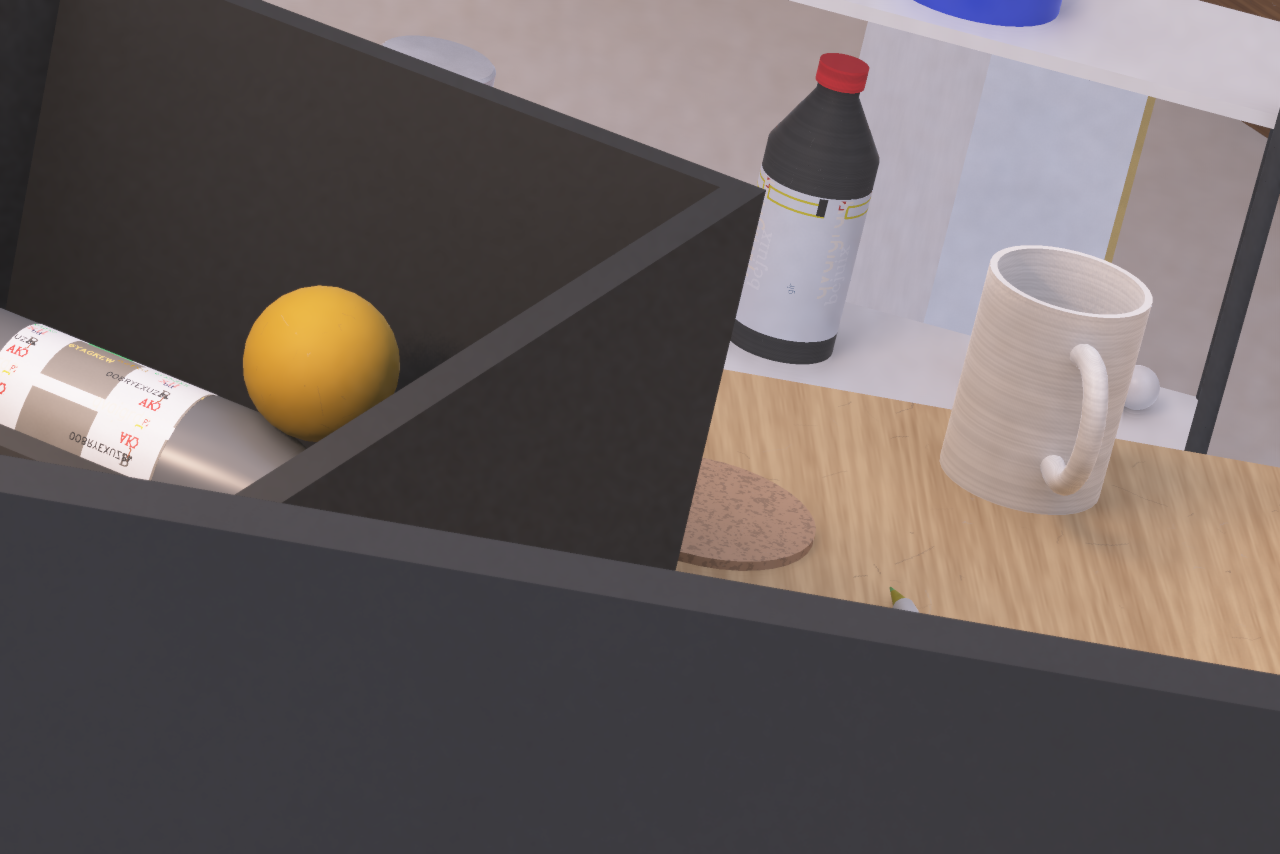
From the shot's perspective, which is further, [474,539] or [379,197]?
[379,197]

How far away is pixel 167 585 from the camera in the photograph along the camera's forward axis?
1.282 metres

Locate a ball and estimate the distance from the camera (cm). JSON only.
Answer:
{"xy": [319, 361], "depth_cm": 190.3}

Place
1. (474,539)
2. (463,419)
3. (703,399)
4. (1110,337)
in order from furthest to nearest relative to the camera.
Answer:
(1110,337) → (703,399) → (463,419) → (474,539)

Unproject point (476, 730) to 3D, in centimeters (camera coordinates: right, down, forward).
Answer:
(-3.9, 7.3, 130.2)

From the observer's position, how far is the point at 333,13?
5.048 m

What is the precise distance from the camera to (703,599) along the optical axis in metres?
1.297

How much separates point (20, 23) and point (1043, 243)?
198.3 centimetres

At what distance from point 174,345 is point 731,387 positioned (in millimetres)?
261

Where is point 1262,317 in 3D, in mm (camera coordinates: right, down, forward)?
(560, -98, 4847)

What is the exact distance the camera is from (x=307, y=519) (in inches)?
50.83

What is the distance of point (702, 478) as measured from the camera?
2108mm

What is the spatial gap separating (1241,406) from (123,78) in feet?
8.921

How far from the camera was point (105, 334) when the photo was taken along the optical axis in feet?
6.784

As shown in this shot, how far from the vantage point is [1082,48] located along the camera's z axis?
10.205ft

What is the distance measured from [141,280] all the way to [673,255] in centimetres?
26.9

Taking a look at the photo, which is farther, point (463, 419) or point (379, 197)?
point (379, 197)

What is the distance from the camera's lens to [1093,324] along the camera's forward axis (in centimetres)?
212.0
